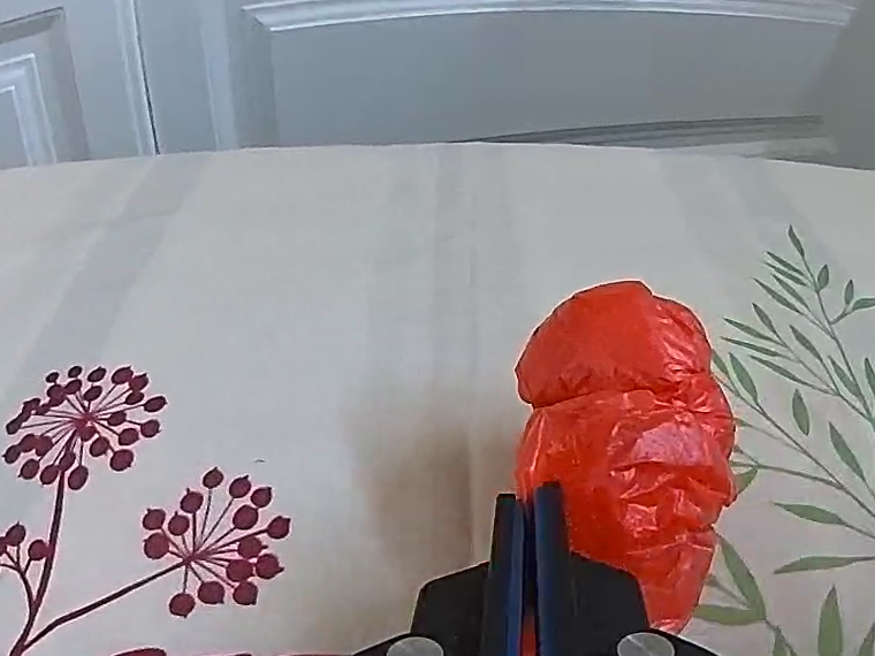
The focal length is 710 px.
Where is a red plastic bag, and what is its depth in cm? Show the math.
Location: (634, 426)
Endpoints: (518, 455), (729, 455)
Size in pixels = 729 - 518 = 211 px
Physical size ≈ 4.1 cm
Depth = focal length * physical size / size in pixels = 710 * 4.1 / 211 = 13.8 cm
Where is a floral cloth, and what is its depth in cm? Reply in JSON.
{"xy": [66, 451], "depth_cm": 17.5}
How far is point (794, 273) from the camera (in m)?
0.273
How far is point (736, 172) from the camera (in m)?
0.342
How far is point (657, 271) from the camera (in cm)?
26.5
